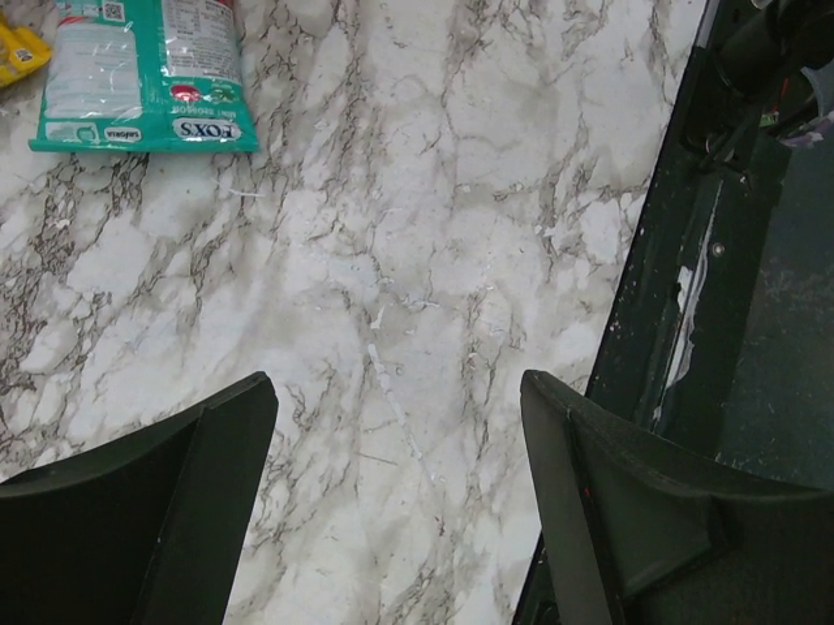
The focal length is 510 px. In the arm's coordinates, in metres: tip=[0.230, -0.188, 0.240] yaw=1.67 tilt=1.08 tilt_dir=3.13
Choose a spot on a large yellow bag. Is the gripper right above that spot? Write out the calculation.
Large yellow bag: pixel (24, 52)
Where the gripper would land: (346, 406)
Error right in the image ≈ -0.212 m
Error up in the image ≈ 0.222 m
Image right, in the arm's axes = (cos(yaw), sin(yaw)) = (cos(1.67), sin(1.67)) = (-0.099, 0.995)
Image up, in the arm's axes = (-sin(yaw), cos(yaw)) = (-0.995, -0.099)
Move = error right × image right + error up × image up = -0.212 × (-0.099, 0.995) + 0.222 × (-0.995, -0.099) = (-0.200, -0.233) m
Target = tip + move = (0.230, -0.188) + (-0.200, -0.233) = (0.030, -0.421) m
Length of the move = √((-0.200)² + (-0.233)²) = 0.307 m
Lined up (within 0.02 m)? 0.307 ≥ 0.02, so no
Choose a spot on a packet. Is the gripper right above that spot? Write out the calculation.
Packet: pixel (143, 78)
Where the gripper would land: (346, 406)
Error right in the image ≈ -0.141 m
Error up in the image ≈ 0.213 m
Image right, in the arm's axes = (cos(yaw), sin(yaw)) = (cos(1.67), sin(1.67)) = (-0.099, 0.995)
Image up, in the arm's axes = (-sin(yaw), cos(yaw)) = (-0.995, -0.099)
Move = error right × image right + error up × image up = -0.141 × (-0.099, 0.995) + 0.213 × (-0.995, -0.099) = (-0.198, -0.161) m
Target = tip + move = (0.230, -0.188) + (-0.198, -0.161) = (0.032, -0.349) m
Length of the move = √((-0.198)² + (-0.161)²) = 0.255 m
Lined up (within 0.02 m)? 0.255 ≥ 0.02, so no
